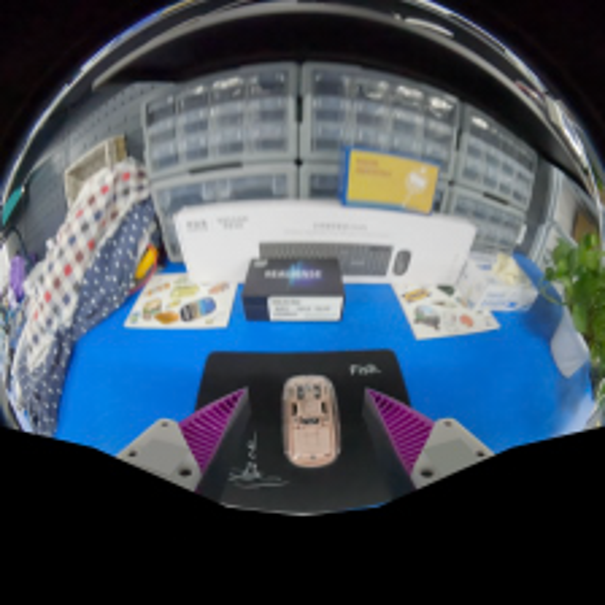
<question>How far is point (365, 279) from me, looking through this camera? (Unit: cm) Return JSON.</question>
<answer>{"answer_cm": 42}</answer>
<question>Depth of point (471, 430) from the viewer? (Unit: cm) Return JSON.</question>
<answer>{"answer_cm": 21}</answer>
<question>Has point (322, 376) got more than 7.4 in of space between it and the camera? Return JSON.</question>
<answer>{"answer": true}</answer>
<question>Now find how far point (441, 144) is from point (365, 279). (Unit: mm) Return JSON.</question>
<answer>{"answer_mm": 306}</answer>
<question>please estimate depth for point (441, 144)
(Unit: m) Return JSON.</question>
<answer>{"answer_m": 0.30}</answer>
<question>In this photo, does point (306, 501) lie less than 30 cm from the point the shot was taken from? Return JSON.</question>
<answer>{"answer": true}</answer>
